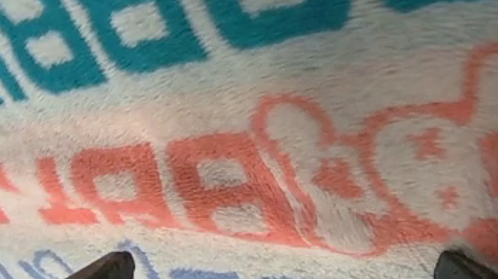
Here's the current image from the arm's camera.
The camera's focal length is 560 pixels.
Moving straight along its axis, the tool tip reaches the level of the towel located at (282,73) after 2.6 centimeters.
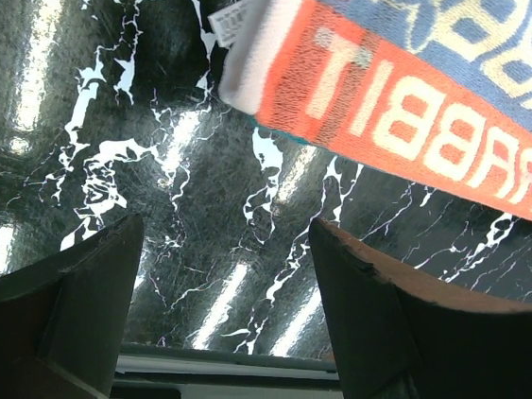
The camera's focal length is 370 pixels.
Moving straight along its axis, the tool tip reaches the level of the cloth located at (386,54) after 7.7 centimeters.
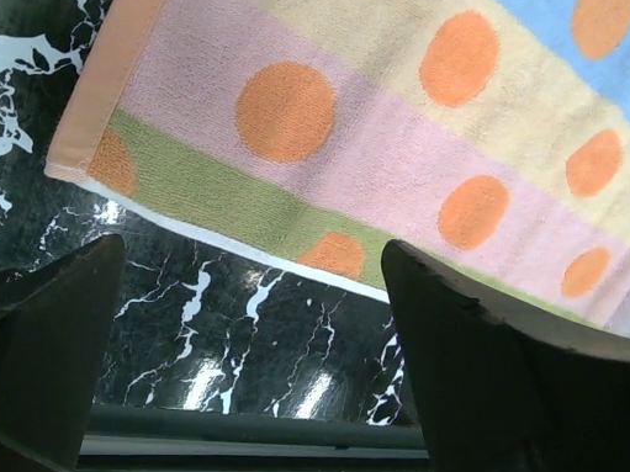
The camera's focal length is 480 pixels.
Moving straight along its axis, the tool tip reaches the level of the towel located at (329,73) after 9.1 centimeters.
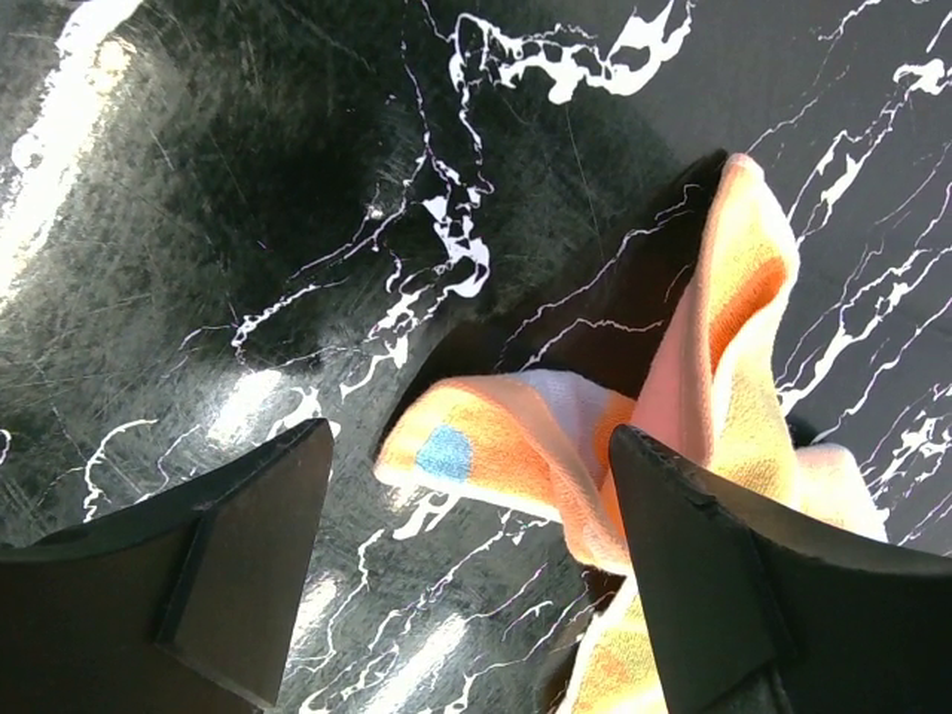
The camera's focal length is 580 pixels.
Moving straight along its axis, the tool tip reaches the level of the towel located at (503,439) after 2.0 centimeters.
